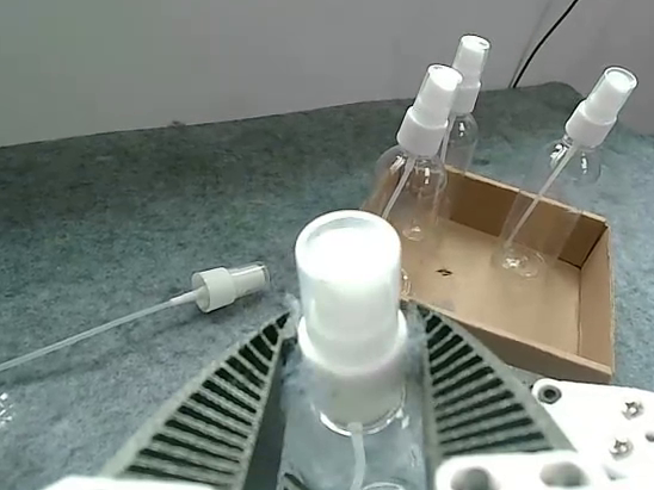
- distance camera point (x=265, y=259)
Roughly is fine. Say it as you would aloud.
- Three hundred forty-five millimetres.
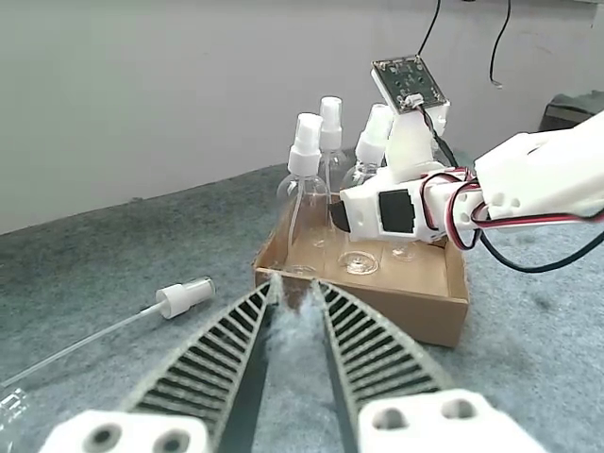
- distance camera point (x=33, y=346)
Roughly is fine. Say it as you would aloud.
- Two hundred ninety-six millimetres.
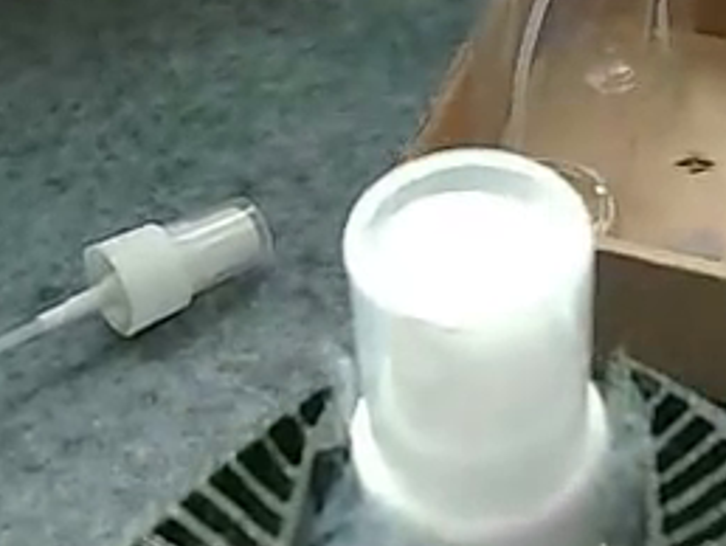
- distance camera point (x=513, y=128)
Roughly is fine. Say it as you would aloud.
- Three hundred twenty-five millimetres.
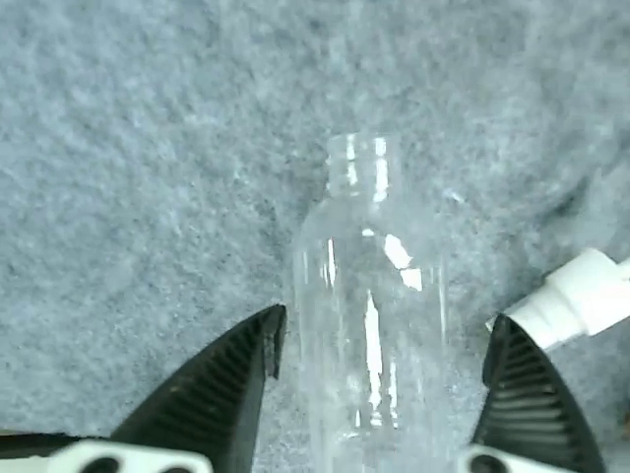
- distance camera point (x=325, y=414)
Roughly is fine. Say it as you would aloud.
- One hundred fifty millimetres.
